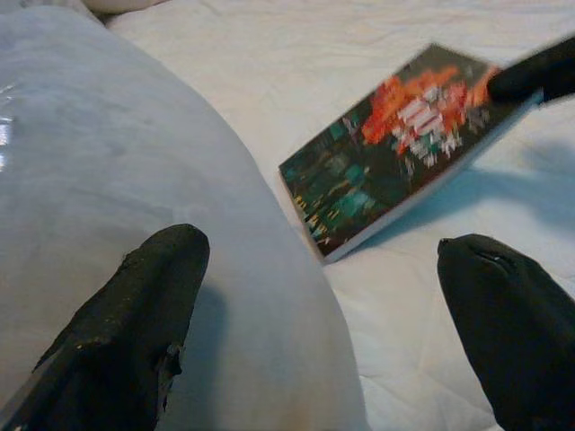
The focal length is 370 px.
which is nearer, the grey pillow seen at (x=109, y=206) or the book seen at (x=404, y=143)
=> the grey pillow
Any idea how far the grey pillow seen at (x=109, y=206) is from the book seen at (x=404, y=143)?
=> 0.258 meters
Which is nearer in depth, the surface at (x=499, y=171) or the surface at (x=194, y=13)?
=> the surface at (x=499, y=171)
